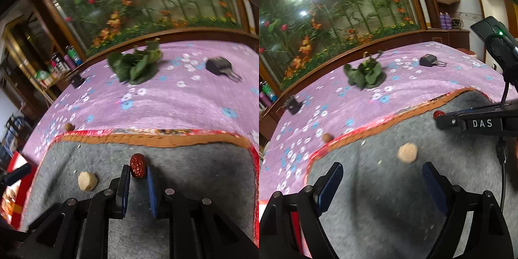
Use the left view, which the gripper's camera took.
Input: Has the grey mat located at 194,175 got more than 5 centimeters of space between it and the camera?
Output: Yes.
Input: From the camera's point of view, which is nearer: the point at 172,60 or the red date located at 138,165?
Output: The red date located at 138,165 is closer.
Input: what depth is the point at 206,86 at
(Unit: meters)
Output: About 0.178 meters from the camera.
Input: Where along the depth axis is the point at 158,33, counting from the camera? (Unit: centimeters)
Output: 83.3 centimeters.
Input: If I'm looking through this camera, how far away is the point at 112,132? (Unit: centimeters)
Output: It's 18.1 centimeters away.
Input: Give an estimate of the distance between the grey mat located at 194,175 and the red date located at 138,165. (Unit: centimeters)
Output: Estimated: 5.6 centimeters.
